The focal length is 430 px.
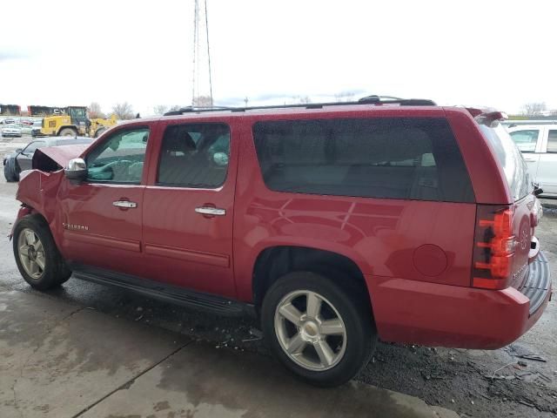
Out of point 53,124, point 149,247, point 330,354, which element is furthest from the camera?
point 53,124

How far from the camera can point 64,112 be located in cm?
3431

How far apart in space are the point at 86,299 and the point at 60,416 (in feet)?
6.21

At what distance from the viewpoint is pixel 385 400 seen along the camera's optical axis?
8.88 feet

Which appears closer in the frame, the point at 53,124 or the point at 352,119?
the point at 352,119

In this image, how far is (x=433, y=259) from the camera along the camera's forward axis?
7.60 feet

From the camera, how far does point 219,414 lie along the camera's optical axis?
8.46 ft

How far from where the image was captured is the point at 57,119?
31.7 meters

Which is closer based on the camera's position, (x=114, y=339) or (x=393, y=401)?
(x=393, y=401)

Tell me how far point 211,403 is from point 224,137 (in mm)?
1782

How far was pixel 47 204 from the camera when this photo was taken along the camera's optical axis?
420 centimetres

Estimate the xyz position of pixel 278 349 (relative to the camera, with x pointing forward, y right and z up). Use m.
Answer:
(2.94, 0.00, -0.95)

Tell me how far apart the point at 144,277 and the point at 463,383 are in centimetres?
258

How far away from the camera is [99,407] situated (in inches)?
104

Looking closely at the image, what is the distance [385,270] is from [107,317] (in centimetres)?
266

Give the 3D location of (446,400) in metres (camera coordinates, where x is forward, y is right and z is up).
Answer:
(2.72, 1.05, -1.20)

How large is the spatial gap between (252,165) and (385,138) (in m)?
0.90

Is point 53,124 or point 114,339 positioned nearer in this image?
point 114,339

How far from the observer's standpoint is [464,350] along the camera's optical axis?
334cm

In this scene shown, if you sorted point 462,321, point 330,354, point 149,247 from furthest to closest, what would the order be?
point 149,247 > point 330,354 > point 462,321

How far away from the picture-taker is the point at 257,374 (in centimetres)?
300

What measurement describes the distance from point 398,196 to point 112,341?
2.50 meters

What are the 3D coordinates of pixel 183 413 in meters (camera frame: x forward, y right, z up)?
(2.59, -0.57, -1.22)
